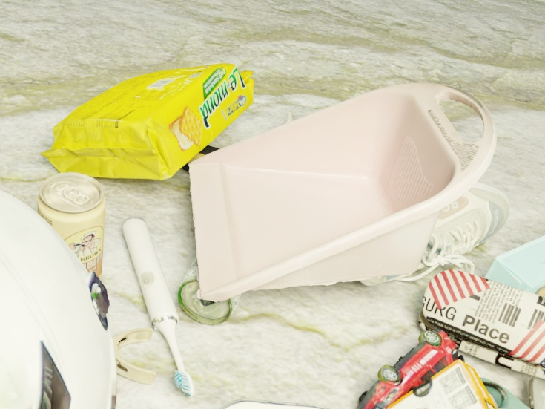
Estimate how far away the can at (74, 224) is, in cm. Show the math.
Edge pixels: (89, 176), (89, 271)
Actual size across the view ≈ 8.7 cm
Apparent size = 271 - 176 = 95 px
Focal length ≈ 680 px
Distance = focal length × actual size / apparent size = 680 × 8.7 / 95 = 62.3 cm
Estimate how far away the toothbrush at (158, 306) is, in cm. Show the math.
Edge pixels: (131, 218), (188, 396)
Actual size across the view ≈ 17.8 cm
Apparent size = √((188 - 131)² + (396 - 218)²) = 187 px
Distance = focal length × actual size / apparent size = 680 × 17.8 / 187 = 64.7 cm
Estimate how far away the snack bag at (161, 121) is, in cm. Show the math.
Edge pixels: (42, 153), (253, 101)
Actual size across the view ≈ 25.7 cm
Apparent size = √((253 - 42)² + (153 - 101)²) = 217 px
Distance = focal length × actual size / apparent size = 680 × 25.7 / 217 = 80.5 cm
